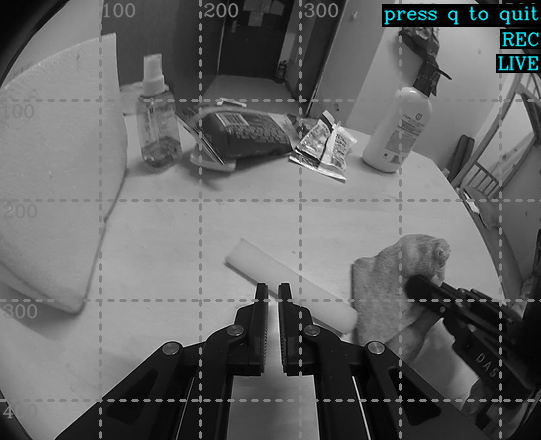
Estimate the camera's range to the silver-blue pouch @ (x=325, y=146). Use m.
0.259 metres

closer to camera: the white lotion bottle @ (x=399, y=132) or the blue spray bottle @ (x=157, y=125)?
the blue spray bottle

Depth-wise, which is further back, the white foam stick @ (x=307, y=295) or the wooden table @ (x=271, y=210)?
the wooden table

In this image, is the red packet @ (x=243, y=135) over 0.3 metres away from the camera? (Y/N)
N

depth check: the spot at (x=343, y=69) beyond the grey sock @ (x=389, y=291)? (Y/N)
Y

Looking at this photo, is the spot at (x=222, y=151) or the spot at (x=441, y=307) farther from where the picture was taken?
the spot at (x=222, y=151)

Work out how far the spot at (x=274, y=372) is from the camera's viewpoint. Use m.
0.118 metres

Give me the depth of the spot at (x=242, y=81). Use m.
2.690 metres

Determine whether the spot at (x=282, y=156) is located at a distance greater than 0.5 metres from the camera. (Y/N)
N

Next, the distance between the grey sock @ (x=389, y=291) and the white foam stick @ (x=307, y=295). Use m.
0.068 metres

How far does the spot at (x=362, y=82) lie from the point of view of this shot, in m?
1.037 metres

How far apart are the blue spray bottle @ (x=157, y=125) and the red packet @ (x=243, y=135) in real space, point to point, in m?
0.090 metres

